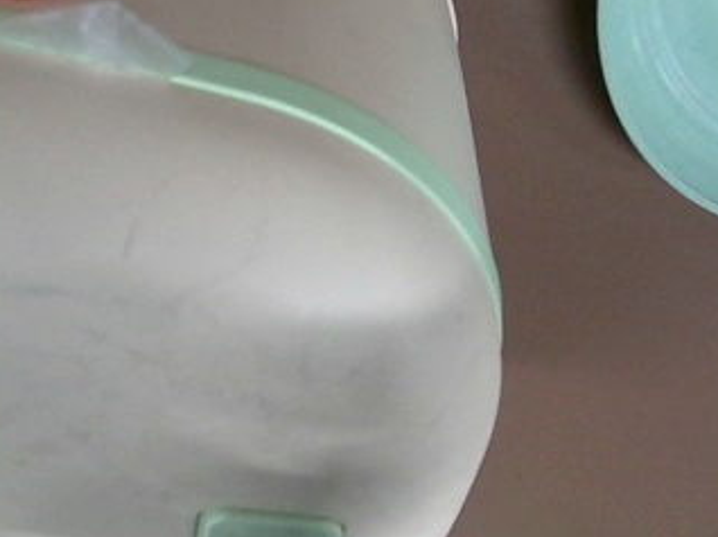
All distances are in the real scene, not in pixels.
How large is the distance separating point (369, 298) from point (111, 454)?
0.049 m

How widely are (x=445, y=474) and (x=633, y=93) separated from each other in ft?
0.562

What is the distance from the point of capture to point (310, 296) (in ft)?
0.404

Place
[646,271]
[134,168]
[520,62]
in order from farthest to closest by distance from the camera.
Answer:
[646,271] > [520,62] > [134,168]

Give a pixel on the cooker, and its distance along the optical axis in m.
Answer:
(25, 267), 0.118 m

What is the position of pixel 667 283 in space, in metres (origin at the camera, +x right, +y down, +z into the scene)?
(0.125, 0.006, 0.355)

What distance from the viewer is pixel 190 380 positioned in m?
0.128

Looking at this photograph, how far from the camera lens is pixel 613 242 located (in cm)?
34.1

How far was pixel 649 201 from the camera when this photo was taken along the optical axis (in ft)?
1.076

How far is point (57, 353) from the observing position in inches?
4.89

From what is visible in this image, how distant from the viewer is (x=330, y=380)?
0.426 feet

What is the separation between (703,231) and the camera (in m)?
0.336

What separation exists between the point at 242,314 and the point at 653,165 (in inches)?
7.99

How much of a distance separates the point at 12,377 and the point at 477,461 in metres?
0.081

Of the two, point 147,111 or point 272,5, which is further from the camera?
point 272,5

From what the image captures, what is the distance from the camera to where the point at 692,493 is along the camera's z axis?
45.4 cm

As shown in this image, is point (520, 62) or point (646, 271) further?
point (646, 271)

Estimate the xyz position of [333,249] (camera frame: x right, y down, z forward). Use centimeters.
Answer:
(-0.4, -0.3, 12.3)
